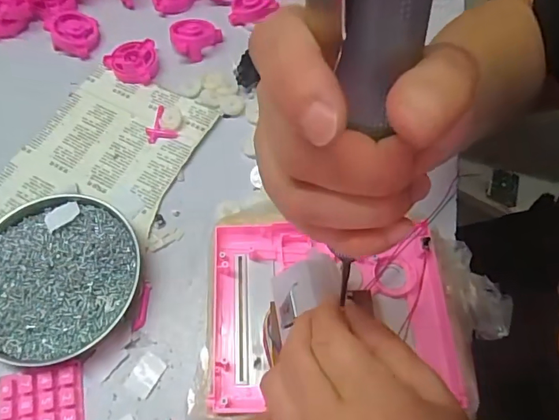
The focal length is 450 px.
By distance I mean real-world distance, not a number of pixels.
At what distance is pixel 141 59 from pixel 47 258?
0.225 metres

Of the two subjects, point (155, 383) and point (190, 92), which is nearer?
point (155, 383)

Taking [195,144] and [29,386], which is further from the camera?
[195,144]

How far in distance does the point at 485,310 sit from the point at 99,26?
471 millimetres

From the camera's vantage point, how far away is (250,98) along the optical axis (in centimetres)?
45.7

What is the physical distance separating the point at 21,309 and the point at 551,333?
0.436m

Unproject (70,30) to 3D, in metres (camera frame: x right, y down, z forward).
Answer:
(-0.221, -0.189, 0.465)

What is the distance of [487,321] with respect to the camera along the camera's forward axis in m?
0.345

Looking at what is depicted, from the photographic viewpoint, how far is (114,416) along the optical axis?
1.057 ft

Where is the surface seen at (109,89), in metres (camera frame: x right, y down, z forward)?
(-0.175, -0.124, 0.455)

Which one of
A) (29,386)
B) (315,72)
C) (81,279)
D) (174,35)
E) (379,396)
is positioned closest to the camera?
(315,72)

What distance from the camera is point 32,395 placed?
0.314m

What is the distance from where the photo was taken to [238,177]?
0.414m

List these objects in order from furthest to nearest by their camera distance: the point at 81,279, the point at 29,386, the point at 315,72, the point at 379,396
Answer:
the point at 81,279
the point at 29,386
the point at 379,396
the point at 315,72

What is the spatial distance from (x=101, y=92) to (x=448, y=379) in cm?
40.0

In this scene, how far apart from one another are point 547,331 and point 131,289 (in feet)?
1.156

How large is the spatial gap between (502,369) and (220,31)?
0.430 meters

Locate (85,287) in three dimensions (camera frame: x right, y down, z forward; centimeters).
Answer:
(-15.5, 6.2, 35.4)

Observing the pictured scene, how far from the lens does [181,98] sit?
1.472 feet

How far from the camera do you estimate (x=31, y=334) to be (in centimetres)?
33.3

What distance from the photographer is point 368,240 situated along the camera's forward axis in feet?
0.553

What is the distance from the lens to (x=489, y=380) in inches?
16.29

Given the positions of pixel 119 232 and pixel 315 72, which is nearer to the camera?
pixel 315 72
